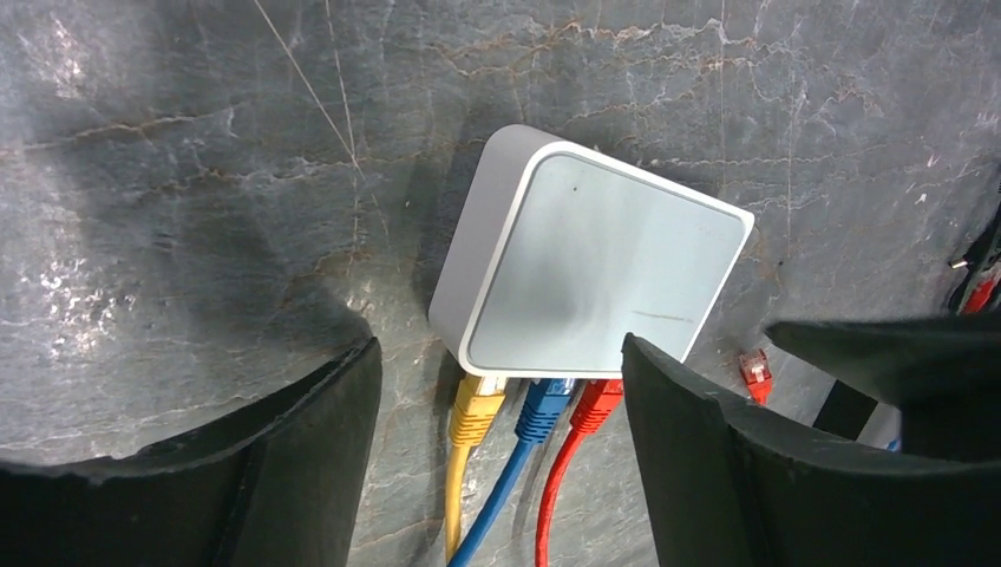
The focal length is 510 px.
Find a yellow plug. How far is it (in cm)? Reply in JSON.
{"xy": [481, 390], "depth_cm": 16.1}
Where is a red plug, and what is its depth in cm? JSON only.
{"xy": [756, 372], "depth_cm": 26.7}
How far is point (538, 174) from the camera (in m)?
0.13
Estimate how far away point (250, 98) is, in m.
0.11
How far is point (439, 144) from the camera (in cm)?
13.4
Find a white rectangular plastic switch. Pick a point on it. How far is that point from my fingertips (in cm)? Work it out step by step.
Where the fingertips would meet: pixel (501, 348), depth: about 14.9 cm
White rectangular plastic switch: pixel (595, 248), depth: about 14.7 cm
Forward = object depth - fingertip depth = 14.7 - 14.9 = -0.2 cm
Right of the fingertips: about 2.7 cm
Down from the fingertips: about -2.9 cm
Straight-line distance = sqrt(forward^2 + right^2 + down^2) = sqrt((-0.2)^2 + 2.7^2 + (-2.9)^2) = 4.0 cm
